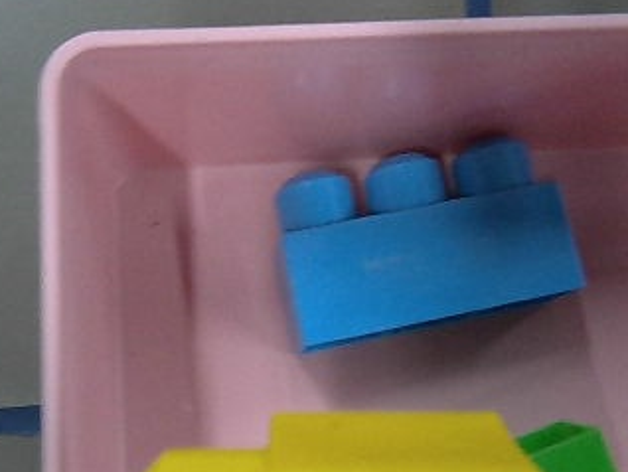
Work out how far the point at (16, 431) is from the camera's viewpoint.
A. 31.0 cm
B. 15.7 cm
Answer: A
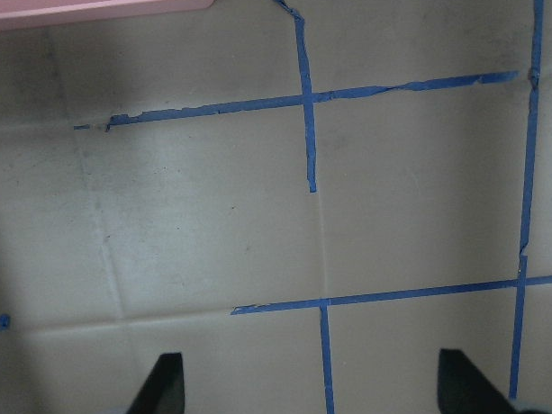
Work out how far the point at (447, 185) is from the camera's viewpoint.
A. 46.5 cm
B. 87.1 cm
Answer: A
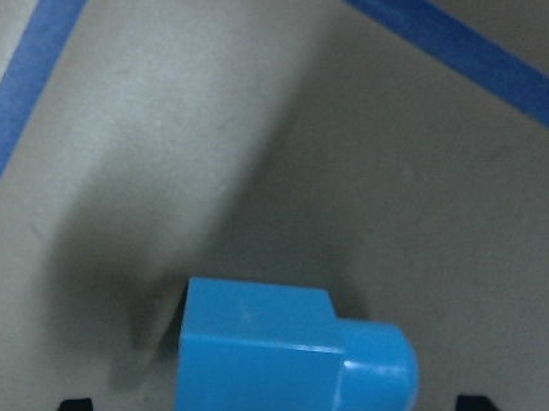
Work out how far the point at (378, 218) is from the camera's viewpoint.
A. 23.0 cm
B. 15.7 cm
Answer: B
